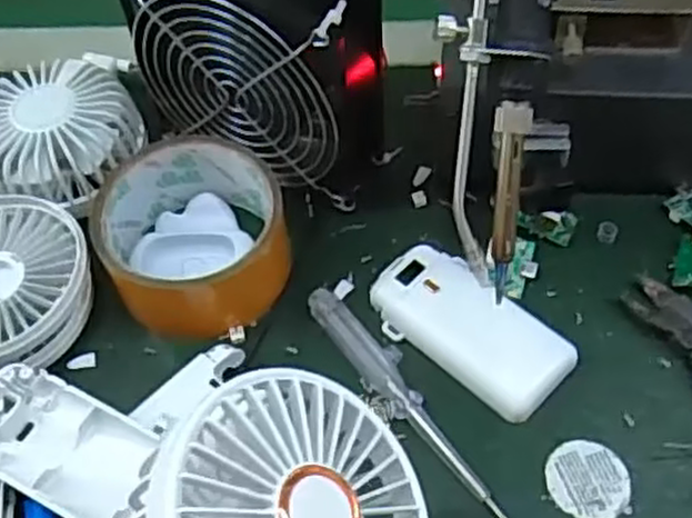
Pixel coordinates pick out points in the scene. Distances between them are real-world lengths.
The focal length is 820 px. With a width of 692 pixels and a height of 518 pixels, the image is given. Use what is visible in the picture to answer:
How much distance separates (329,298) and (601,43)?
17.1 centimetres

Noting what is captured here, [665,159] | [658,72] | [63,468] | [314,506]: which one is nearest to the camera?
[314,506]

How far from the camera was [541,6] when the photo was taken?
0.858 ft

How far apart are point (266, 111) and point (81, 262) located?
110mm

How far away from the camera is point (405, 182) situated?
17.08 inches

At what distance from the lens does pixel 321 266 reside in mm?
410

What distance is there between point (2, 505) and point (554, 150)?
0.277 m

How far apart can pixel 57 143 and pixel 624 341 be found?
287 millimetres

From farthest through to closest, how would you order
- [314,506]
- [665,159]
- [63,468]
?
[665,159]
[63,468]
[314,506]

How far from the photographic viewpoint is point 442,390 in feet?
1.197

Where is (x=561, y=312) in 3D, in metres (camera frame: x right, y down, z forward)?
(0.099, 0.025, 0.382)

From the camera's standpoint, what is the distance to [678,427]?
352 millimetres

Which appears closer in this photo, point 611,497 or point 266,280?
point 611,497

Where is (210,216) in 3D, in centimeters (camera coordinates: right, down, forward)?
(-6.9, -2.2, 42.1)

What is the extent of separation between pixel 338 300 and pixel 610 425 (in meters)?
0.133

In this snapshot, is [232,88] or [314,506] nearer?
[314,506]

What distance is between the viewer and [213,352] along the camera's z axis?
373mm

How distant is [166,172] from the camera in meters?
0.412

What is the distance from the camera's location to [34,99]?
1.388 feet

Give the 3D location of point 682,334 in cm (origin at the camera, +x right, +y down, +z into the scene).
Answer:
(14.7, 3.3, 36.3)

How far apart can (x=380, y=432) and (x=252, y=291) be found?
0.148 metres

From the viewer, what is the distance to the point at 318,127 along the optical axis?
1.294ft

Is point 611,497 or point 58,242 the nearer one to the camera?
point 611,497
